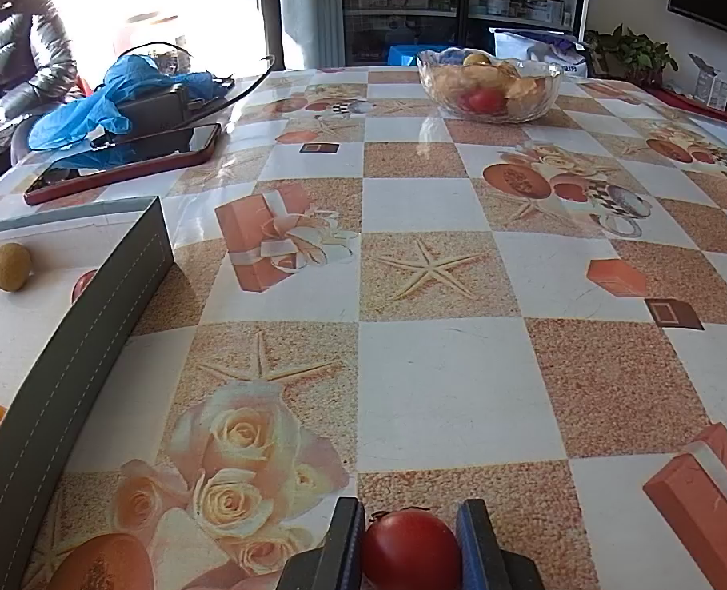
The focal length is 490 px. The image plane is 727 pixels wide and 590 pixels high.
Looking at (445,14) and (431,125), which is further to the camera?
(445,14)

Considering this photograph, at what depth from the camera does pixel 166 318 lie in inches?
7.62

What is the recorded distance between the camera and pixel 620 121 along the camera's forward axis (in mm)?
427

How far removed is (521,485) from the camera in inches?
4.98

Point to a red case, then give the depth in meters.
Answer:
(121, 162), 0.338 meters

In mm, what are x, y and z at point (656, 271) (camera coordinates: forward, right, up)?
(212, 142, 17)

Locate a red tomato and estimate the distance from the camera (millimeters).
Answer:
[411,559], 93 millimeters

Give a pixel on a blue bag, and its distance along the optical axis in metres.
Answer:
[116, 101], 0.390 metres

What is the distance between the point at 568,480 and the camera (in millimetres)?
127

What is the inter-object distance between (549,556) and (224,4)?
5.352ft

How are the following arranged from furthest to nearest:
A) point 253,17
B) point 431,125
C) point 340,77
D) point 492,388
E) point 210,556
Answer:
point 253,17 → point 340,77 → point 431,125 → point 492,388 → point 210,556

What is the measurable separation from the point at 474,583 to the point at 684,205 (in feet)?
1.00

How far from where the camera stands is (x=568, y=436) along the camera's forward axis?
0.14 metres

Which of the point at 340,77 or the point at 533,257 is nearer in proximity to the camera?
the point at 533,257

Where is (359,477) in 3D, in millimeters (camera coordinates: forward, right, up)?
(131, -2, -51)

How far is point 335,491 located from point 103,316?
110 millimetres

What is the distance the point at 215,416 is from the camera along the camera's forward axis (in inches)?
5.95

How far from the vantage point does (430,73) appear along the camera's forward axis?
375mm

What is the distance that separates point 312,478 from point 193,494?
36 millimetres

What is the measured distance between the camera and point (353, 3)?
1635 mm

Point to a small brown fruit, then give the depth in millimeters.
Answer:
[11,266], 213 millimeters
